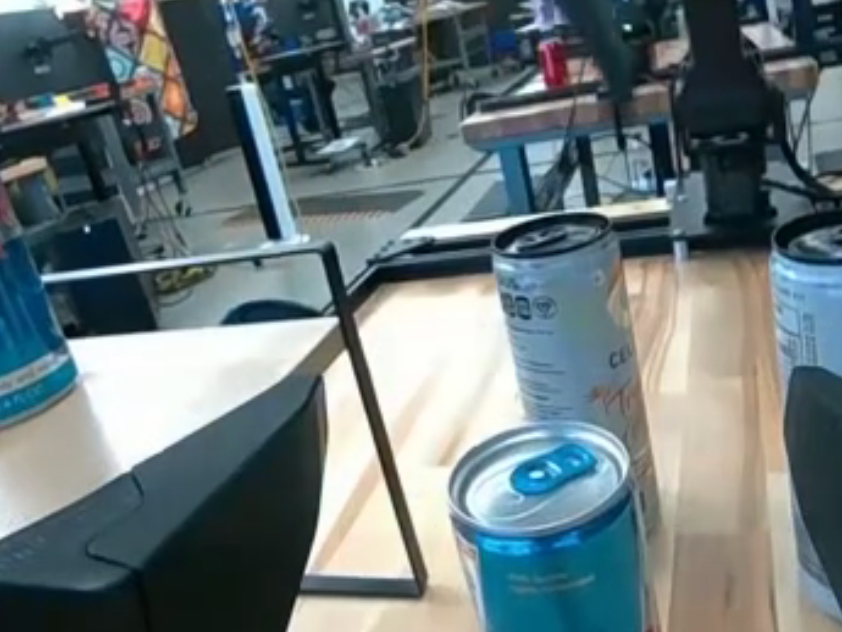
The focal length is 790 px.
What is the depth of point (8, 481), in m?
0.259
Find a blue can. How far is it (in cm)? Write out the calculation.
Position in the image: (547, 560)
Edge pixels: (469, 582), (645, 556)
Size in pixels = √((645 − 469)² + (582 − 556)²) = 178 px
Real size ≈ 4.9 cm
Depth = focal length × real size / size in pixels = 790 × 4.9 / 178 = 21.7 cm
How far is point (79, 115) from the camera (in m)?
3.741
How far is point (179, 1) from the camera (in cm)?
471.3
